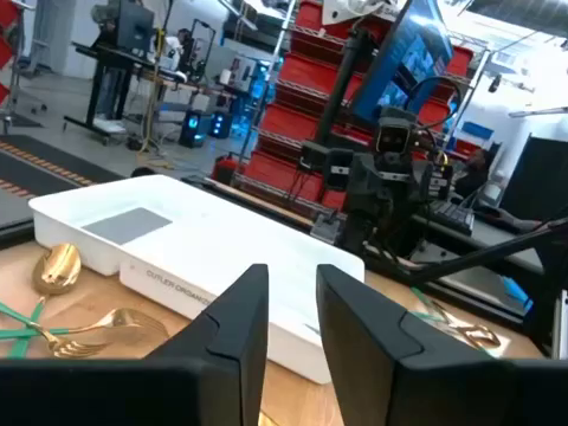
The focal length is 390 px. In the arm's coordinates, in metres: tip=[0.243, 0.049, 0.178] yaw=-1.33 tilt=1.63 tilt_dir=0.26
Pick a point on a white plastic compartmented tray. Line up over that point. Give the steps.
White plastic compartmented tray: pixel (165, 252)
Spot straight below the gripper: below the picture
Error right in the picture ≈ -0.083 m
Error up in the picture ≈ 0.323 m
Picture right, in the arm's axes = (cos(yaw), sin(yaw)) = (cos(-1.33), sin(-1.33)) = (0.238, -0.971)
Picture up, in the arm's axes = (-sin(yaw), cos(yaw)) = (0.971, 0.238)
Move = error right × picture right + error up × picture up = -0.083 × (0.238, -0.971) + 0.323 × (0.971, 0.238) = (0.294, 0.157) m
Target = tip + move = (0.243, 0.049) + (0.294, 0.157) = (0.537, 0.206) m
Length of the move = √(0.294² + 0.157²) = 0.333 m
Lined up before moving (within 0.02 m)? 0.333 ≥ 0.02, so no
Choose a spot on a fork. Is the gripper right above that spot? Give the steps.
Fork: pixel (66, 348)
Spot straight below the gripper: below the picture
Error right in the picture ≈ -0.119 m
Error up in the picture ≈ 0.170 m
Picture right, in the arm's axes = (cos(yaw), sin(yaw)) = (cos(-1.33), sin(-1.33)) = (0.238, -0.971)
Picture up, in the arm's axes = (-sin(yaw), cos(yaw)) = (0.971, 0.238)
Move = error right × picture right + error up × picture up = -0.119 × (0.238, -0.971) + 0.170 × (0.971, 0.238) = (0.137, 0.156) m
Target = tip + move = (0.243, 0.049) + (0.137, 0.156) = (0.380, 0.205) m
Length of the move = √(0.137² + 0.156²) = 0.208 m
Lined up (within 0.02 m)? 0.208 ≥ 0.02, so no
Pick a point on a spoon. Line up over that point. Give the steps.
Spoon: pixel (57, 270)
Spot straight below the gripper: below the picture
Error right in the picture ≈ -0.169 m
Error up in the picture ≈ 0.245 m
Picture right, in the arm's axes = (cos(yaw), sin(yaw)) = (cos(-1.33), sin(-1.33)) = (0.238, -0.971)
Picture up, in the arm's axes = (-sin(yaw), cos(yaw)) = (0.971, 0.238)
Move = error right × picture right + error up × picture up = -0.169 × (0.238, -0.971) + 0.245 × (0.971, 0.238) = (0.198, 0.222) m
Target = tip + move = (0.243, 0.049) + (0.198, 0.222) = (0.441, 0.271) m
Length of the move = √(0.198² + 0.222²) = 0.297 m
Lined up before moving (within 0.02 m)? 0.297 ≥ 0.02, so no
